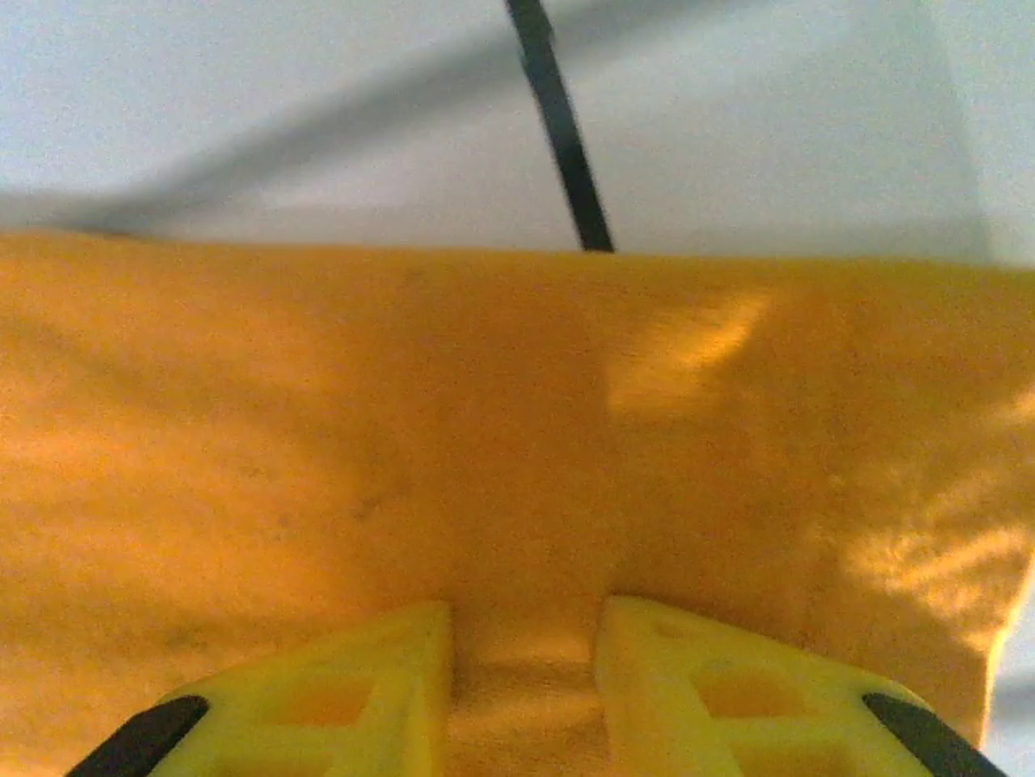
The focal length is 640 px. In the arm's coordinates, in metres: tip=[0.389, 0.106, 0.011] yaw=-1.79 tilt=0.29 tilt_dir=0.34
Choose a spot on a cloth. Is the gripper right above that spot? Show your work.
Cloth: pixel (405, 421)
Going straight down, the gripper lands at: (531, 631)
Offset right in the image: about -0.015 m
Offset up in the image: about 0.032 m
Image right, in the arm's axes = (cos(yaw), sin(yaw)) = (cos(-1.79), sin(-1.79)) = (-0.217, -0.976)
Image up, in the arm's axes = (-sin(yaw), cos(yaw)) = (0.976, -0.217)
Move = offset right * image right + offset up * image up = -0.015 * (-0.217, -0.976) + 0.032 * (0.976, -0.217) = (0.034, 0.008) m
Target = tip + move = (0.389, 0.106) + (0.034, 0.008) = (0.423, 0.114) m
Length of the move = sqrt(0.034^2 + 0.008^2) = 0.035 m
Lined up (within 0.02 m)? 0.035 >= 0.02, so no
